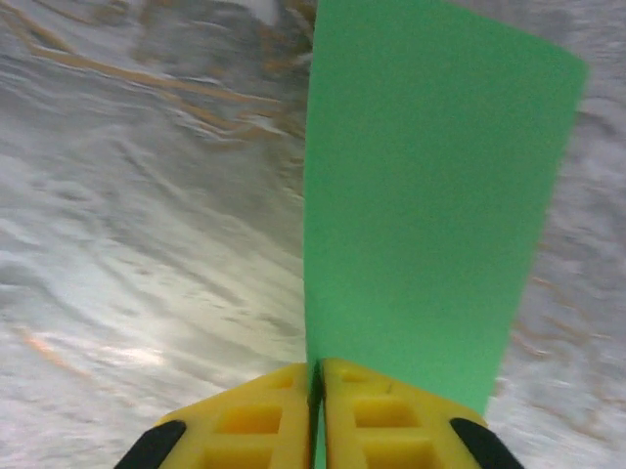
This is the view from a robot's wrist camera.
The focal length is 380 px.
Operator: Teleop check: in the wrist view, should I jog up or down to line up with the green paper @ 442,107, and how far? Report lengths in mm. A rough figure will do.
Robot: up by 58
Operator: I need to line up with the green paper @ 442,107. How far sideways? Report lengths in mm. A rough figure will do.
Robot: right by 38
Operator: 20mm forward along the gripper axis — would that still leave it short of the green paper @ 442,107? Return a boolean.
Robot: true
